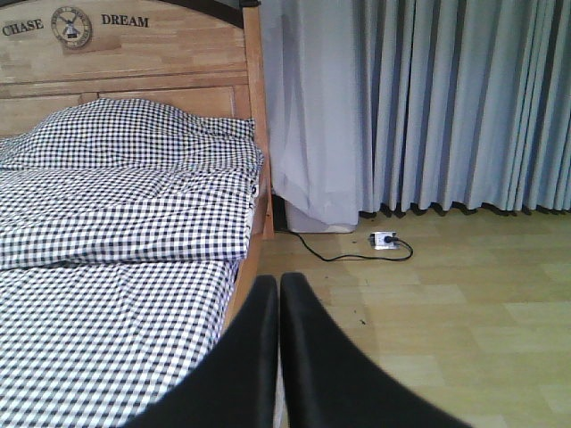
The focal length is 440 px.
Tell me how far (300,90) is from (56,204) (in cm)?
105.9

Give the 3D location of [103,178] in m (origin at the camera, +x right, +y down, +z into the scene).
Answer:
(-0.492, -0.046, 1.272)

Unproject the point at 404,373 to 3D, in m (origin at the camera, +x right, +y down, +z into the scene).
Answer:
(0.369, 0.511, 1.281)

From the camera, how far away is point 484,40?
1906mm

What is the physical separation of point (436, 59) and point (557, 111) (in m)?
0.58

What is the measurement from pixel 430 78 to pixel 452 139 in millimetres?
296

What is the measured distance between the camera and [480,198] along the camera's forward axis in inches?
83.48

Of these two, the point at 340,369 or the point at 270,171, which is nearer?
the point at 340,369

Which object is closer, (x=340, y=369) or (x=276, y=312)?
(x=340, y=369)

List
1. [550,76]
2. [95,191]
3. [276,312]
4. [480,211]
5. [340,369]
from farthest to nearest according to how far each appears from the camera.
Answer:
[480,211] → [550,76] → [95,191] → [276,312] → [340,369]

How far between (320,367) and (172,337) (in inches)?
29.85

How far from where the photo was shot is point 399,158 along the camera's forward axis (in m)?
2.06

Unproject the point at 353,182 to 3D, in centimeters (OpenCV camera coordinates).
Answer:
(34.4, -5.6, 195.2)

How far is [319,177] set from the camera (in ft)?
6.32

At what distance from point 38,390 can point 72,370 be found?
0.05 meters

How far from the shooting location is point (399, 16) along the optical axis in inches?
73.37

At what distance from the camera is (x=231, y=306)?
981 mm

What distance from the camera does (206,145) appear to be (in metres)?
1.63

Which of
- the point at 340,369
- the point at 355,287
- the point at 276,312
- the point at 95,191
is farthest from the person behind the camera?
the point at 355,287

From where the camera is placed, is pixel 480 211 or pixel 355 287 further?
pixel 480 211

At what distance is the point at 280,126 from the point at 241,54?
346 millimetres

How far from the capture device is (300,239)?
6.614 ft

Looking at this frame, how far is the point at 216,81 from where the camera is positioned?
176.9 centimetres
